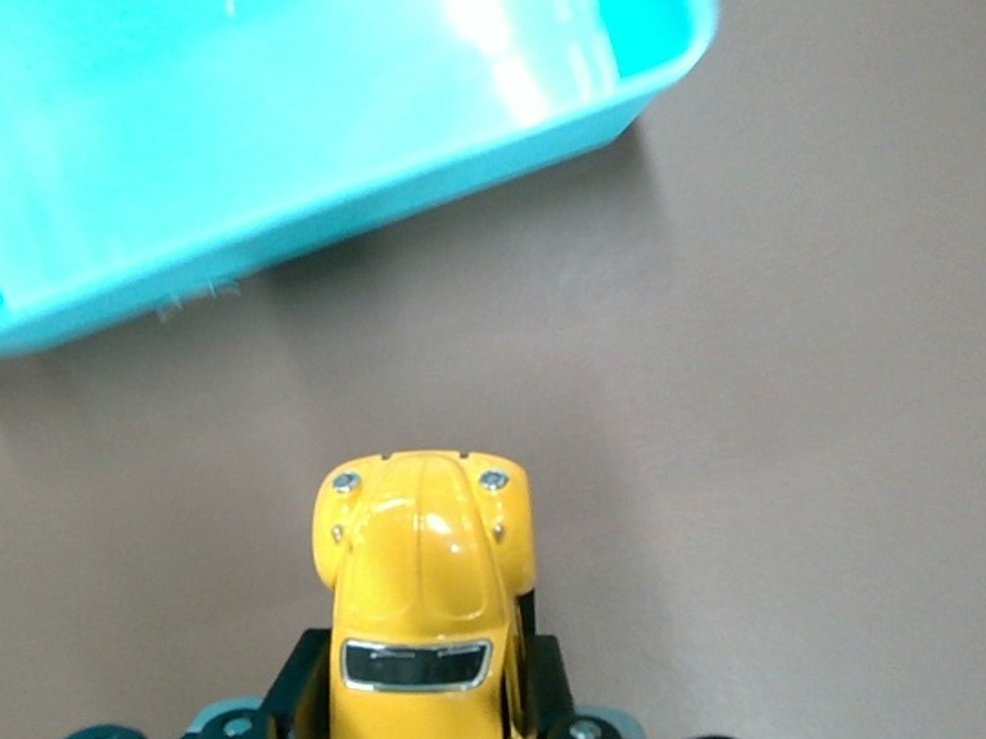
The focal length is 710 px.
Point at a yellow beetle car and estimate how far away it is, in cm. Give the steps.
Location: (425, 558)
Endpoints: (330, 654), (522, 654)
Size in pixels = 522 - 330 = 192 px
Actual size ≈ 3.9 cm
Depth = focal length × actual size / size in pixels = 710 × 3.9 / 192 = 14.4 cm
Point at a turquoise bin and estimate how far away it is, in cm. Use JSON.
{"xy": [107, 153], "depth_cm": 32.0}
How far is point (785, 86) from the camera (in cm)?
29.4
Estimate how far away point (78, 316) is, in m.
0.271
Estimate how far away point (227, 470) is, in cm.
33.9
